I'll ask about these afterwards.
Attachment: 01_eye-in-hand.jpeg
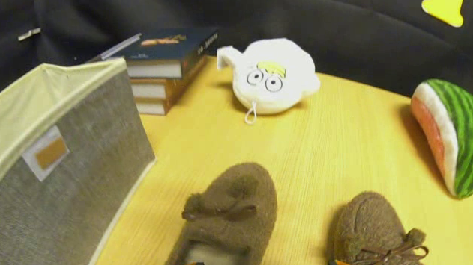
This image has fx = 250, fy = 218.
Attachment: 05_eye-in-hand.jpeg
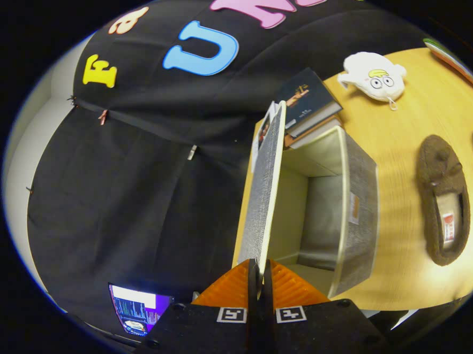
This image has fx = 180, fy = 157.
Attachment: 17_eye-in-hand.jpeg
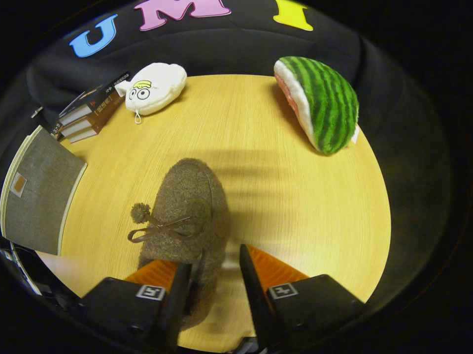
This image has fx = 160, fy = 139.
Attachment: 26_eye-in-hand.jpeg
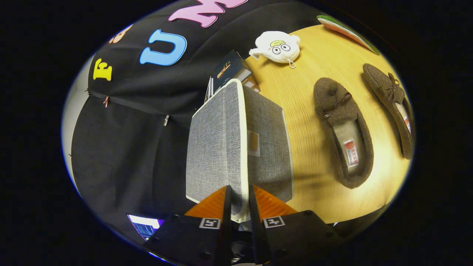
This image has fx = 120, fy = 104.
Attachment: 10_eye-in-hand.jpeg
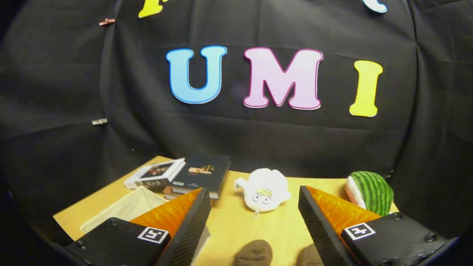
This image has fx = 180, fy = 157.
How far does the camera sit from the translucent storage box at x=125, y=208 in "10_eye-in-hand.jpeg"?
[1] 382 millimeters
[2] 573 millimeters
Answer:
1
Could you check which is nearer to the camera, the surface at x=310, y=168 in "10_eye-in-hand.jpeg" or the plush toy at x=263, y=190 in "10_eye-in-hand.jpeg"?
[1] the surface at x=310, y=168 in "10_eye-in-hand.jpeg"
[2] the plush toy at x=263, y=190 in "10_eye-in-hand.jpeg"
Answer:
2
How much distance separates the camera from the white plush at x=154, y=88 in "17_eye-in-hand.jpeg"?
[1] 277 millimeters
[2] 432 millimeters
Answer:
1
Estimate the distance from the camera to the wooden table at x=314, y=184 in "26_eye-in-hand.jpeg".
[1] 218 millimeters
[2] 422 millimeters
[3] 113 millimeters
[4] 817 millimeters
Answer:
1
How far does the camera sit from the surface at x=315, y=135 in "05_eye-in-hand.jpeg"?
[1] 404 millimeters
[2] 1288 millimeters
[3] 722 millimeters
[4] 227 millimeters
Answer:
1
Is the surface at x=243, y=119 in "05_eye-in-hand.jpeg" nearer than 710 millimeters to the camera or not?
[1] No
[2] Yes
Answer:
1
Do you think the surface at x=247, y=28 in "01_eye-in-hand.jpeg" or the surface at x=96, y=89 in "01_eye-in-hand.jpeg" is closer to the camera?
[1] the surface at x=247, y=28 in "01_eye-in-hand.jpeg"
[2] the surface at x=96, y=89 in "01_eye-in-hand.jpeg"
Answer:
2
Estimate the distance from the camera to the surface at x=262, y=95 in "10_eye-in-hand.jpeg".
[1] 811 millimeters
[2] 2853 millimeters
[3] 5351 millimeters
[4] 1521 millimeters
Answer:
1
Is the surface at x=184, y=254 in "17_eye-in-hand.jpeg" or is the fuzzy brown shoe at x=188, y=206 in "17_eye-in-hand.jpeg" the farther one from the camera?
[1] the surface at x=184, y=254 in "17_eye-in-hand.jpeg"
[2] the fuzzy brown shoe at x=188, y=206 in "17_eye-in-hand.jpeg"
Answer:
2
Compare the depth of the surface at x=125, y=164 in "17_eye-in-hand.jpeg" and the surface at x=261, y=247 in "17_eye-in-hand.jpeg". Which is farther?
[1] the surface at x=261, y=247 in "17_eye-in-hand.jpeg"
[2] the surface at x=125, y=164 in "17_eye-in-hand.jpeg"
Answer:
2
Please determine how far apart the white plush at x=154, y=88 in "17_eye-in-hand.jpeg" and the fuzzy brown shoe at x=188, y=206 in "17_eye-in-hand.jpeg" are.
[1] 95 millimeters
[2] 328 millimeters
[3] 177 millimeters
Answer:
2
